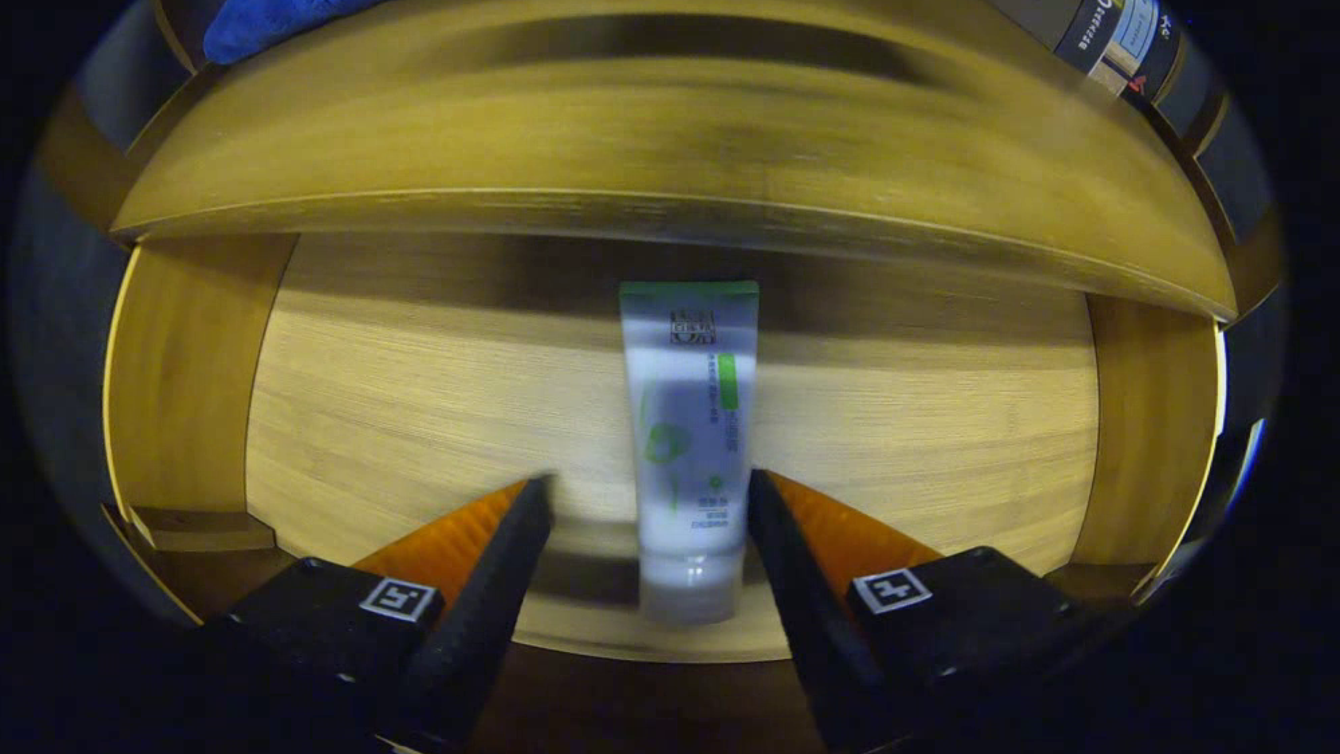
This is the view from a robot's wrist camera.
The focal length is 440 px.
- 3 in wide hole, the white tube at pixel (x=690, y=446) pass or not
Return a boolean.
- True
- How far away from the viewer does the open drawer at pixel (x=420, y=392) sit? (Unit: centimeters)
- That's 16.5 cm.
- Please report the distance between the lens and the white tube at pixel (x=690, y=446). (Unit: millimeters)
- About 137 mm.
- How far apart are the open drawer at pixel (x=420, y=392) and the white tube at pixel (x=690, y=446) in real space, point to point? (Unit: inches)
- Around 4.4 in, point to point.
